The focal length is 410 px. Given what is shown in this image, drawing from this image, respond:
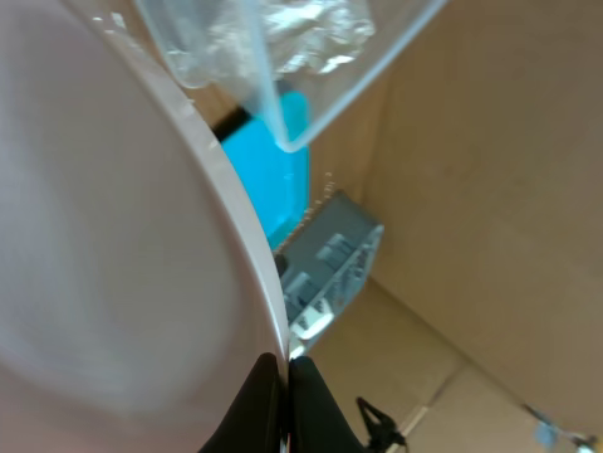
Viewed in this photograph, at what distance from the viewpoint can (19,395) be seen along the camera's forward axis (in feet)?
0.498

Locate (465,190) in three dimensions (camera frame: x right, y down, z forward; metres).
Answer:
(0.274, -0.060, 0.695)

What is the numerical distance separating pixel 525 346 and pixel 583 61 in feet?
2.282

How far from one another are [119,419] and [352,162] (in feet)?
2.077

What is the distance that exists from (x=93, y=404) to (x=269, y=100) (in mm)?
155

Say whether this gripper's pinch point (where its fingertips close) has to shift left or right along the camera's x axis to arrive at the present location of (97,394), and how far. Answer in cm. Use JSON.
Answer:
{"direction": "left", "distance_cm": 7.1}

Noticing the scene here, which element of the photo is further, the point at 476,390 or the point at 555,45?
the point at 476,390

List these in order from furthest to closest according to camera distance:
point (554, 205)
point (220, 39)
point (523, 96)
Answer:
point (554, 205) → point (523, 96) → point (220, 39)

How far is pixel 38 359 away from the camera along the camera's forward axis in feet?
0.496

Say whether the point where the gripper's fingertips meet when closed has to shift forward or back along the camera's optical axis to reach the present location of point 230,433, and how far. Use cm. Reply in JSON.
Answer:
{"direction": "back", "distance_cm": 3.6}

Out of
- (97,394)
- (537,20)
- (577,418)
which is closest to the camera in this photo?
(97,394)

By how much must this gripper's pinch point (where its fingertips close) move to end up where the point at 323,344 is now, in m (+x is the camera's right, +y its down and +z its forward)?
(0.072, 0.336, 1.193)

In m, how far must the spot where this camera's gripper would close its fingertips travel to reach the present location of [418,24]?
0.284

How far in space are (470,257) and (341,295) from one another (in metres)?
0.340

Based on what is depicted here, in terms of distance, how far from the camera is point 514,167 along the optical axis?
1.922 ft

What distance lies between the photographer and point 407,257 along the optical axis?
102.2 cm

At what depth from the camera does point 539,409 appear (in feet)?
3.671

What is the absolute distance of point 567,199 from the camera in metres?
0.561

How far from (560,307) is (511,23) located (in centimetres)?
51.9

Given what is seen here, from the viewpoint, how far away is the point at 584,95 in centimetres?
45.0

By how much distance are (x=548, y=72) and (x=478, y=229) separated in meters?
0.338

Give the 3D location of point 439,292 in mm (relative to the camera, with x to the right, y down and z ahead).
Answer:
(344, 166, 1039)

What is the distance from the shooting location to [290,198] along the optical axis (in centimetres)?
59.8

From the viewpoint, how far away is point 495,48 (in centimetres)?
48.2

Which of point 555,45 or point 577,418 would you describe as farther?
point 577,418

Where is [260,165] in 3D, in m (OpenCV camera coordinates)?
(-0.047, -0.069, 0.466)

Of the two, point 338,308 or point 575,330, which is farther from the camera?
point 338,308
